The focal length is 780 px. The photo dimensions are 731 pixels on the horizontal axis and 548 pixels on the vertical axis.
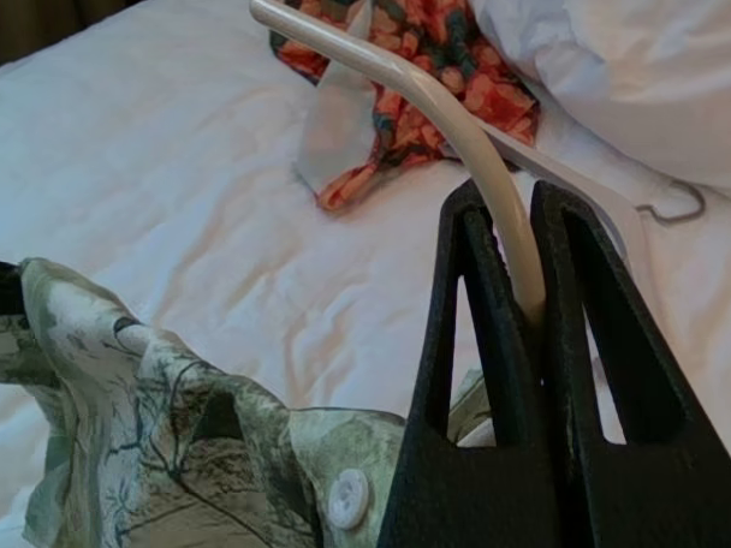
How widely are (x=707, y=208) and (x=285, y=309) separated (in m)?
0.475

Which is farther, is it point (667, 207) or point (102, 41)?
point (102, 41)

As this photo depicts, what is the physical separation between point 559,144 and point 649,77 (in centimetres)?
14.6

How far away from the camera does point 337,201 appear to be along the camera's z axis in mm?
800

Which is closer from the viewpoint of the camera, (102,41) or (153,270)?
(153,270)

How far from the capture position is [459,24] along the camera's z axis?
0.931 m

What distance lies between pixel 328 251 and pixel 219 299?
117 millimetres

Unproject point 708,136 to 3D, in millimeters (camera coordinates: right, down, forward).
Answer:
(361, -144, 769)

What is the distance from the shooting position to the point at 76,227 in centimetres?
79.1

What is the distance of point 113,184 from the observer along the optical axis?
2.727 ft

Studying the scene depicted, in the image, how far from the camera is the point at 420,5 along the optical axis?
95.6cm

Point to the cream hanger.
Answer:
[435,113]

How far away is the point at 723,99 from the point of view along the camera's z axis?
739 mm

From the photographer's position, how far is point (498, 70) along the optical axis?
0.906 metres

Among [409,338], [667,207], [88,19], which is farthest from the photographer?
[88,19]

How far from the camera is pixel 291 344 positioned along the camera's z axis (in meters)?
0.709

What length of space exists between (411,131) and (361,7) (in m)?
0.192

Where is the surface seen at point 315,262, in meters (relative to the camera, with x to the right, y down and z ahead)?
(-0.047, -0.012, 0.771)
